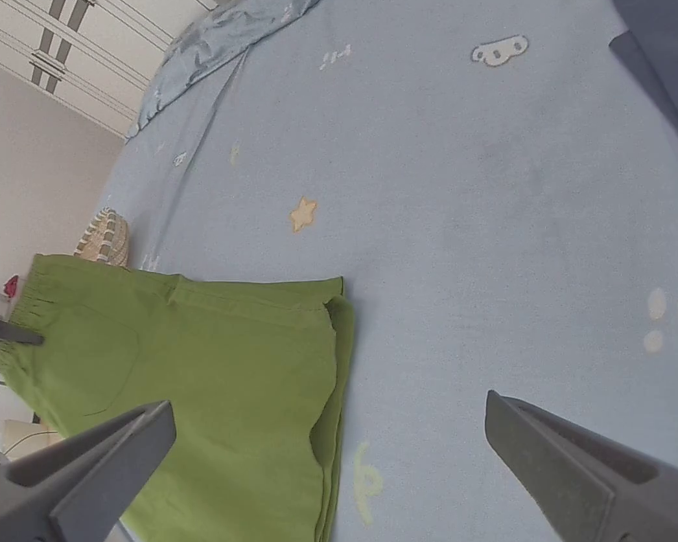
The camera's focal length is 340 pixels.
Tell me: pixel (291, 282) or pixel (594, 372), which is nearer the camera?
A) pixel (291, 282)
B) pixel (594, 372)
B)

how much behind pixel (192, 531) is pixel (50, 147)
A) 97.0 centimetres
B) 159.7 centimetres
B)

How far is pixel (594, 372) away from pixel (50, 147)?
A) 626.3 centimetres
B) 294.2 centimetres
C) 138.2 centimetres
B)

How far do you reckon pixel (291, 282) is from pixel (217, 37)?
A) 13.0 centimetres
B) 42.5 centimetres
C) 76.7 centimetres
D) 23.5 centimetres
C)

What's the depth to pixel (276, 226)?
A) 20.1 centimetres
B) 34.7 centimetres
B)

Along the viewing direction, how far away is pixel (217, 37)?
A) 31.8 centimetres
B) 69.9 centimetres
B)

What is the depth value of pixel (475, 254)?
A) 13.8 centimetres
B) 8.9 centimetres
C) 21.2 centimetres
C)

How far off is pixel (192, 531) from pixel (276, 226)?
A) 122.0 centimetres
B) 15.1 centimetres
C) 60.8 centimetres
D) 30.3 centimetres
D)

